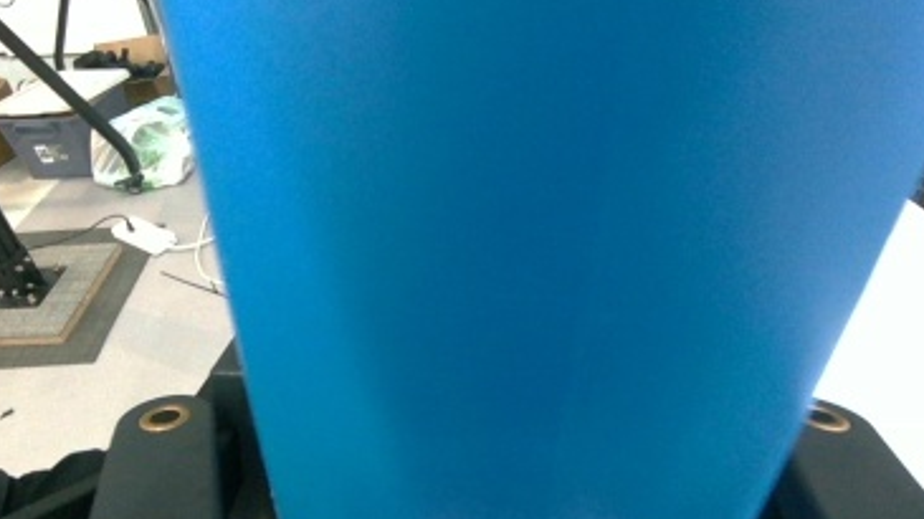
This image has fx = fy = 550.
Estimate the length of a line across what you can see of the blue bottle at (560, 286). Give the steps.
Physical size ≈ 5.6 cm
Edge pixels: (229, 286), (864, 286)
Apparent size = 864 − 229 = 635 px
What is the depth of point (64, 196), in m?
2.079
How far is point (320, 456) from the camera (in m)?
0.058
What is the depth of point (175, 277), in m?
1.630
